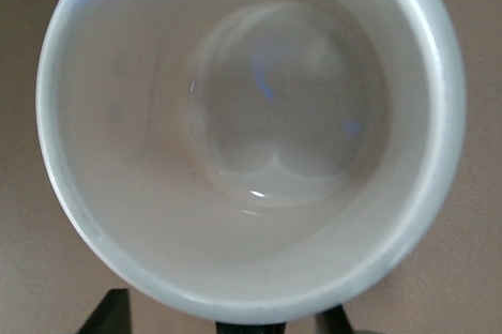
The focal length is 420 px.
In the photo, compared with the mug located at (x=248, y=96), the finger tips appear lower.
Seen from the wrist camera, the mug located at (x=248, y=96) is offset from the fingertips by 1.1 cm to the right.
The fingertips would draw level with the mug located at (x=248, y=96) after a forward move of 2.1 cm.
